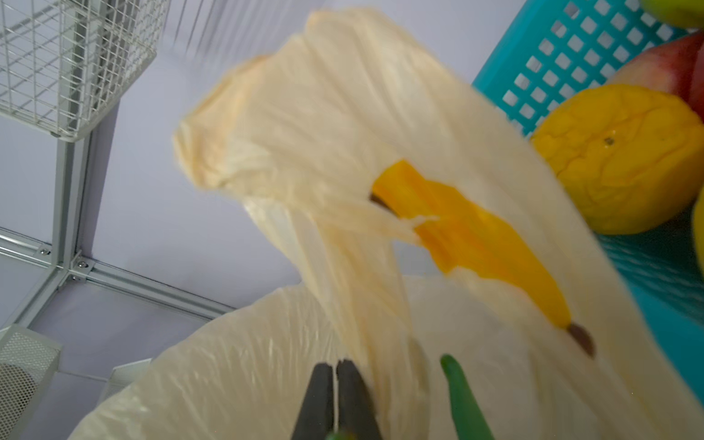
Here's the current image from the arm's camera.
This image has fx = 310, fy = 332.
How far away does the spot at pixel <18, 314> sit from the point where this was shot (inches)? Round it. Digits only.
19
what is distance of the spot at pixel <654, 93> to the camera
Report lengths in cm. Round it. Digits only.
14
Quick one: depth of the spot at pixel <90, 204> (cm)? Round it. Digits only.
47
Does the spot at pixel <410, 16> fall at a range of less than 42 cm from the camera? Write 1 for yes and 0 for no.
1
